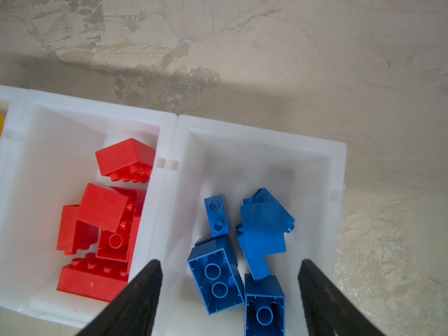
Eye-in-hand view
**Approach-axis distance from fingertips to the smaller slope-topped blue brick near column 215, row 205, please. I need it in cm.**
7 cm in the pointing direction.

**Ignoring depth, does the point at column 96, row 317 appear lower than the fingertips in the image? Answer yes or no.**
Yes.

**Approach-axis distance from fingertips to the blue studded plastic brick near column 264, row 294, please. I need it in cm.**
3 cm in the pointing direction.

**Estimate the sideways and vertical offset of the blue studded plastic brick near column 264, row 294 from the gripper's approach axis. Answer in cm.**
Shift 3 cm to the right and 7 cm down.

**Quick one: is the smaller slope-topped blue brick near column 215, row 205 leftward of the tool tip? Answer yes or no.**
yes

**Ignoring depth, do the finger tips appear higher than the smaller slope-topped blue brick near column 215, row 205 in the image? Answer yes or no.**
No.

